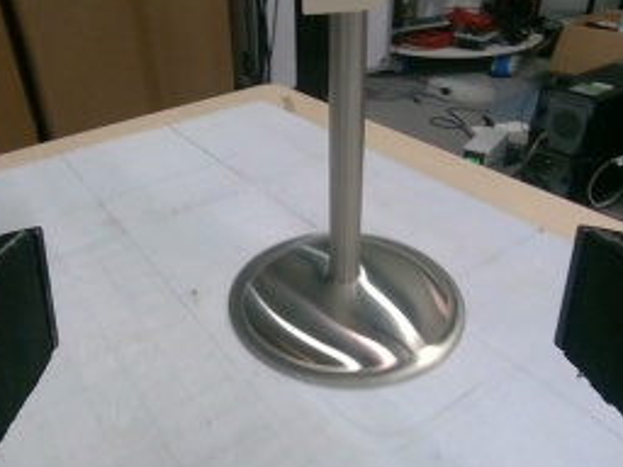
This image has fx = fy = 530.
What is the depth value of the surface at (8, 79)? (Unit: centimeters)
172.3

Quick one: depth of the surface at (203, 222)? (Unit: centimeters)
43.0

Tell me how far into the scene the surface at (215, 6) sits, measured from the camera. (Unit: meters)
1.986

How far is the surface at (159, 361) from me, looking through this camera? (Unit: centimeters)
30.0

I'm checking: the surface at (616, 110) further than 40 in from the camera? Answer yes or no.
Yes.

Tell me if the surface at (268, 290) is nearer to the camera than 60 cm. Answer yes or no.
Yes.

